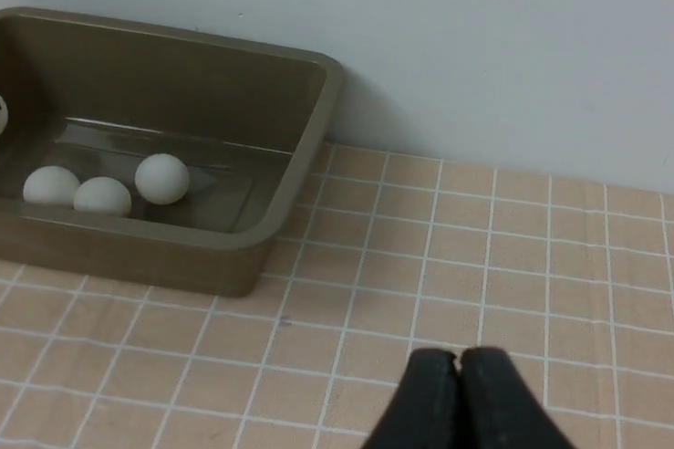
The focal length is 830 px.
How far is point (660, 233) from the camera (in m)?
0.676
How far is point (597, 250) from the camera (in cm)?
65.5
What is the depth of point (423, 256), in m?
0.637
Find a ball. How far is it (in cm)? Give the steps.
Location: (163, 176)
Edge pixels: (162, 153), (162, 204)
Size in pixels = 204 - 153 = 51 px
Actual size ~ 4.0 cm
Distance from the camera = focal length * actual size / size in pixels = 830 * 4.0 / 51 = 65.1 cm
